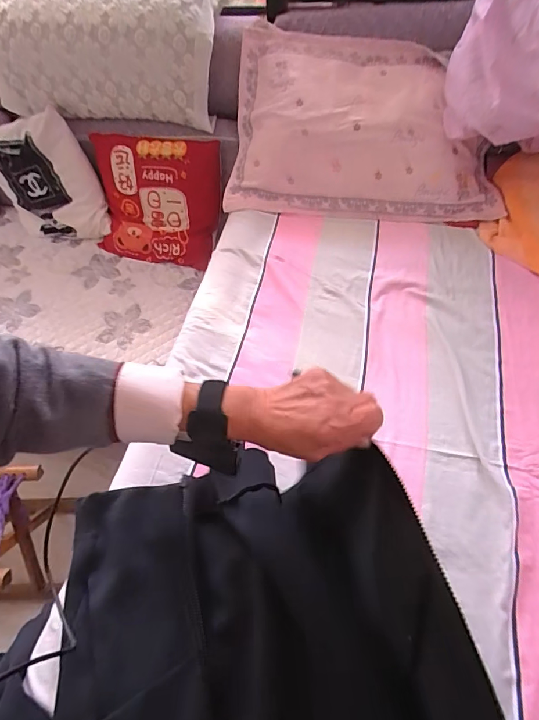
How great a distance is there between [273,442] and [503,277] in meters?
0.68

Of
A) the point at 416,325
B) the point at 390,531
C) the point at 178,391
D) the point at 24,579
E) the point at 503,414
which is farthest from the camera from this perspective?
the point at 24,579

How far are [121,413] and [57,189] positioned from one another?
118.7 centimetres

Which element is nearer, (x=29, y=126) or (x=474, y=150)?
(x=474, y=150)

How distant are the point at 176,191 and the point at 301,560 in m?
0.97

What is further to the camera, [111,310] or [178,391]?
[111,310]

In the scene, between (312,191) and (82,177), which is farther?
(82,177)

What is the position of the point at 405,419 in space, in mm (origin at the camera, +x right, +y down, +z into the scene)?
(227, 99, 685)

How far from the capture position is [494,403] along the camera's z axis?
0.68 meters

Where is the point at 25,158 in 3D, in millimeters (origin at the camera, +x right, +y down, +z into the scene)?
(-731, -602, 1227)

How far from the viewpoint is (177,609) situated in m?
0.53

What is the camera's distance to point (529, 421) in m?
0.65

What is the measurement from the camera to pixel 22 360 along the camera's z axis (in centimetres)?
32.3

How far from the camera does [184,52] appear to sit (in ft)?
3.15

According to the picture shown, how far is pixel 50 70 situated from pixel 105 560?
3.717 ft

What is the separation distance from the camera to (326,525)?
20.09 inches

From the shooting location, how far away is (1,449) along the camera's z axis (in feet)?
1.10

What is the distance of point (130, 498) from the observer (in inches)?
24.20

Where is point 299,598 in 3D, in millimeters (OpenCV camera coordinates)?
(37, 289, 499)

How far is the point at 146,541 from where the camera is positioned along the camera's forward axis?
58.2 centimetres

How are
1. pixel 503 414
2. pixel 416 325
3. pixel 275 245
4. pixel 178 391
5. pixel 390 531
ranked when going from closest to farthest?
pixel 178 391 < pixel 390 531 < pixel 503 414 < pixel 416 325 < pixel 275 245

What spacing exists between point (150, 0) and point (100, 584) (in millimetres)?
1195

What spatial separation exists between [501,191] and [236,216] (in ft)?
1.98
